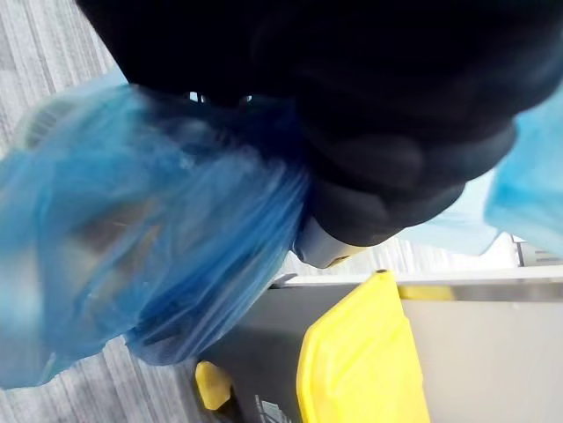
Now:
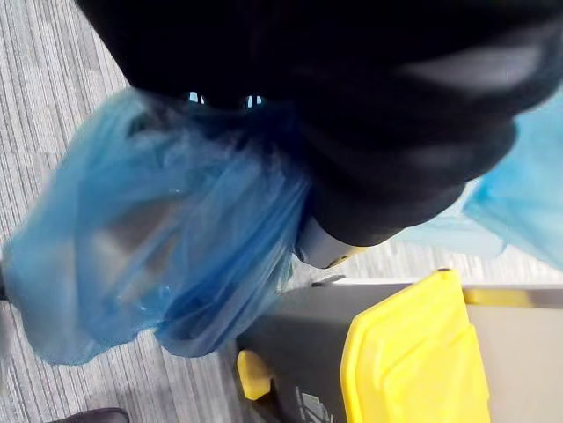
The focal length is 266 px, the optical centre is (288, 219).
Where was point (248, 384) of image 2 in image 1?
[207, 395]
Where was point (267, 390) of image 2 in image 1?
[227, 398]
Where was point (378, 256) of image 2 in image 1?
hidden
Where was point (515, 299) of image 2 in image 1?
[442, 293]
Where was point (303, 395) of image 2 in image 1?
[263, 402]
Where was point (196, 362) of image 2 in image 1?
[152, 382]
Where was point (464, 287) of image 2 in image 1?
[398, 285]
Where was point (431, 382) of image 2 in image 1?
[376, 378]
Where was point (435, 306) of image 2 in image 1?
[377, 309]
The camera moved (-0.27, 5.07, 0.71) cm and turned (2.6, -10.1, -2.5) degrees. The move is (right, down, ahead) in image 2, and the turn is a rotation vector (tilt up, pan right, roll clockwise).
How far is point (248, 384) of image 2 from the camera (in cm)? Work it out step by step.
Same point in image 1: (207, 395)
Lens distortion: small
Without the rotation = (207, 395) rotated by (-2.6, 10.1, 2.5) degrees = (247, 403)
Shift in y = 403 - 384 = 19 px
Pixels from centre = 403 - 219 = 184 px
Depth = (focal length · move down - pixels from centre · move ahead) / shift = (266 · 5.07 - 184 · 0.71) / 19 = (1348.62 - 130.64) / 19 = 1217.98 / 19 = 64.1 cm
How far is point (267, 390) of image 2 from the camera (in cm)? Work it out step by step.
Same point in image 1: (227, 398)
Lens distortion: small
Without the rotation = (227, 398) rotated by (-2.6, 10.1, 2.5) degrees = (266, 409)
Shift in y = 409 - 390 = 19 px
Pixels from centre = 409 - 219 = 190 px
Depth = (focal length · move down - pixels from centre · move ahead) / shift = (266 · 5.07 - 190 · 0.71) / 19 = (1348.62 - 134.9) / 19 = 1213.72 / 19 = 63.9 cm
